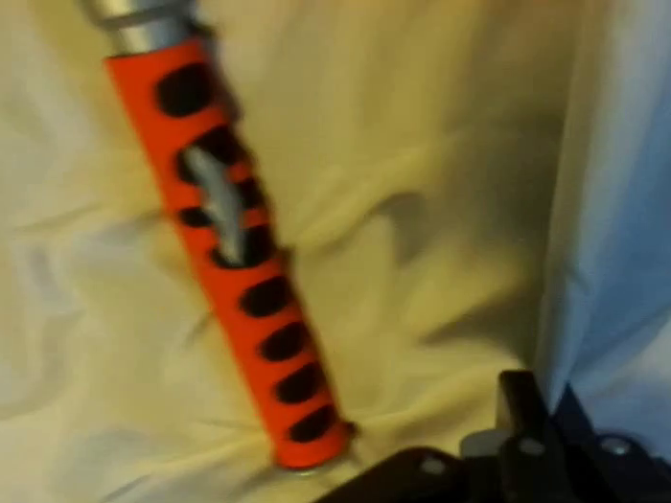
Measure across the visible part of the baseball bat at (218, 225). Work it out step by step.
Physical size ≈ 3.5 cm
Endpoints: (181, 240), (267, 207)
Size in the image = √((267 - 181)² + (240 - 207)²) = 92 px
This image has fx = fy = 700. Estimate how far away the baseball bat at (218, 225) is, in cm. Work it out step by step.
Depth = focal length · physical size / size in the image = 700 · 3.5 / 92 = 26.6 cm
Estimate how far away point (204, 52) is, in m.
0.242
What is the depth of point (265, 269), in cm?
26.7
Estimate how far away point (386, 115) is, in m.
0.229
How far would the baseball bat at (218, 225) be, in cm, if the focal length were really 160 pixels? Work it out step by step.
Depth = focal length · physical size / size in the image = 160 · 3.5 / 92 = 6.1 cm
